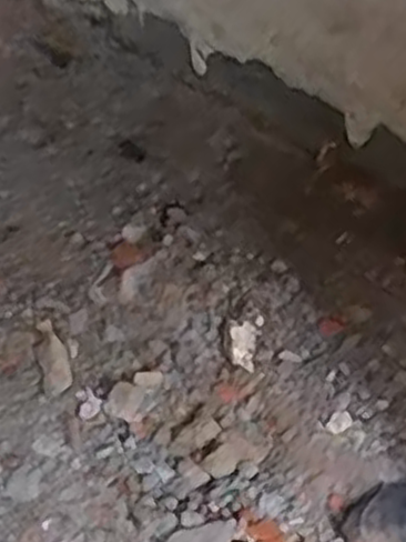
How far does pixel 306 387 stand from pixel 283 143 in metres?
0.540

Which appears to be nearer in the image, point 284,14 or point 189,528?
point 189,528

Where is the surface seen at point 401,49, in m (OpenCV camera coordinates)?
(0.271, -0.300, 1.162)

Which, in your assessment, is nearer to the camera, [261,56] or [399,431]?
[399,431]

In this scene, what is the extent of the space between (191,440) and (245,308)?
0.230 meters

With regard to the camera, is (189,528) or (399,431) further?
(399,431)

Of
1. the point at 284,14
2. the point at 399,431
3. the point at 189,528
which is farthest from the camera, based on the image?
the point at 284,14

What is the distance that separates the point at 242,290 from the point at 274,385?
170mm

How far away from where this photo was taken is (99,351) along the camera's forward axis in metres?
1.093

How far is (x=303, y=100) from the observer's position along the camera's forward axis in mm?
1392

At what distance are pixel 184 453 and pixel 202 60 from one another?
2.538 feet

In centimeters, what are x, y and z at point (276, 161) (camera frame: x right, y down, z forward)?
(12.6, -18.3, 142.6)

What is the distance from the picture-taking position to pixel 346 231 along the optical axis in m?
1.300

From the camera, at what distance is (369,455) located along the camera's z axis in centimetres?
98.2

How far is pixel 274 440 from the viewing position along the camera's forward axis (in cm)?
100.5

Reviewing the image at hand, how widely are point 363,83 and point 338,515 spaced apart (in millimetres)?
628

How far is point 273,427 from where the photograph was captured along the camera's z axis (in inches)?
40.05

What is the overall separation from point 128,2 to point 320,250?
613 millimetres

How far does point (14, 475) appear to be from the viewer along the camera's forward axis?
95.4 cm

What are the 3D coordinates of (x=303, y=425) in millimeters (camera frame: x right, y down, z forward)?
(125, 194, 1011)

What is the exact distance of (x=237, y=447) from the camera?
0.991 meters

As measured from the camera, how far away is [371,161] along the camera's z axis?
1.314 metres

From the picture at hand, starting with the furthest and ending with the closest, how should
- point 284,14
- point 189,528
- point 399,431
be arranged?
1. point 284,14
2. point 399,431
3. point 189,528
